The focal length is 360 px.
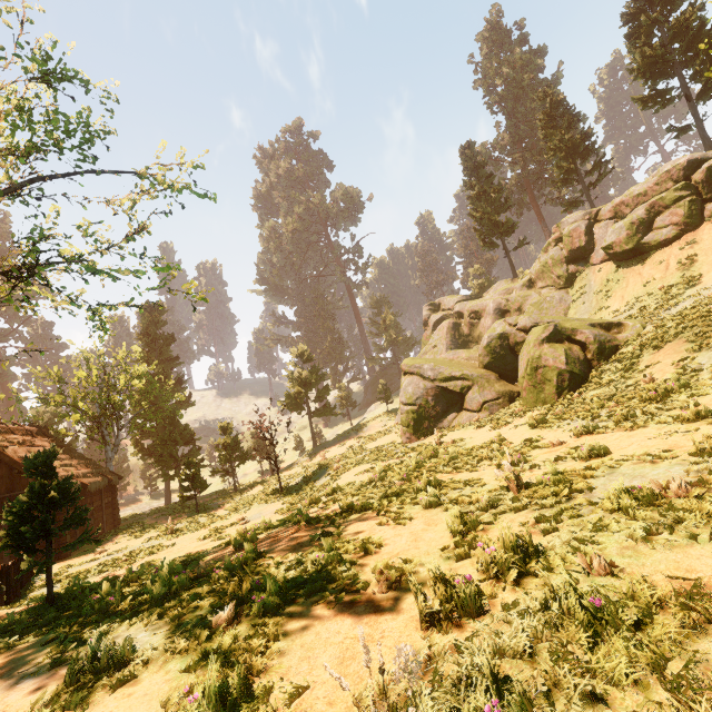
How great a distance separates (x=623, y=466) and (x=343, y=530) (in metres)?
5.64

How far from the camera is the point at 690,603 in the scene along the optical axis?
2713 millimetres

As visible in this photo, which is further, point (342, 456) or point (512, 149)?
point (512, 149)

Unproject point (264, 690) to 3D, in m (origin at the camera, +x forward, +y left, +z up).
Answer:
(3.20, 0.82, -3.00)

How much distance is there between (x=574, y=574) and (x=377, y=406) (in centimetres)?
5098

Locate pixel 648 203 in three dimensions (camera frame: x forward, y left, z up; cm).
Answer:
(2059, -1689, 885)

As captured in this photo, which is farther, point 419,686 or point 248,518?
point 248,518

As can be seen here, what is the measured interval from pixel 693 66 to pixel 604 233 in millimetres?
14348

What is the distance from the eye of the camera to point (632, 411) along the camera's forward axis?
1025cm

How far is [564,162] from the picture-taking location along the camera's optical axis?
32250 millimetres

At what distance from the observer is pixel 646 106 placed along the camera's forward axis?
2594 centimetres

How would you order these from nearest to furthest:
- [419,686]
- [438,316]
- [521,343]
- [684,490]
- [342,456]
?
[419,686]
[684,490]
[521,343]
[342,456]
[438,316]

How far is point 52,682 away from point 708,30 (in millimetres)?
40141

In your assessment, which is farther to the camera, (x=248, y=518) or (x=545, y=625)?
(x=248, y=518)

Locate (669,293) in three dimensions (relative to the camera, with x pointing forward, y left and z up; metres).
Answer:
(18.02, -15.85, 3.18)

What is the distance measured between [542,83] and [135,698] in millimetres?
65206

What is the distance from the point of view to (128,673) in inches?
160

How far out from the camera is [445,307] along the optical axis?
127 ft

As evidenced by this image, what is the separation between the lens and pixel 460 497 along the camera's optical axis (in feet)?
24.4

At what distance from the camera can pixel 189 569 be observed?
8.30 meters

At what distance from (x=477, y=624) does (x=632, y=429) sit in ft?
25.3

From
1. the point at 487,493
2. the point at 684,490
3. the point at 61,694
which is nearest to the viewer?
the point at 61,694

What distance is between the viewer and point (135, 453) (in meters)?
38.2
